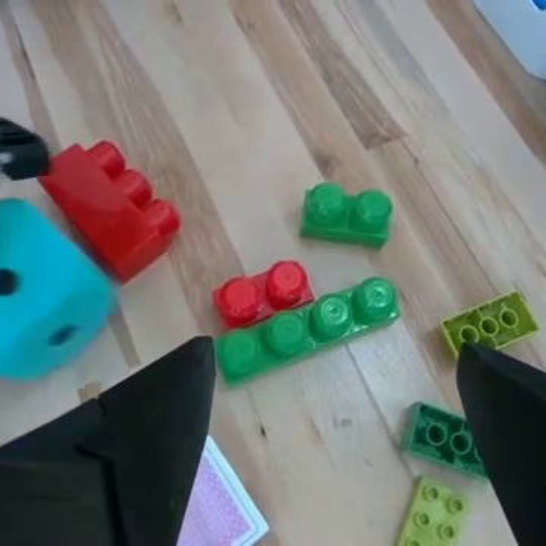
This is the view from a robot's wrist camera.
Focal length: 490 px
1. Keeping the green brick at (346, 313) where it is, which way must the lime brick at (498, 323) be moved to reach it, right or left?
left
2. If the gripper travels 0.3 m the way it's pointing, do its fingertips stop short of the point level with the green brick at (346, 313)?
no
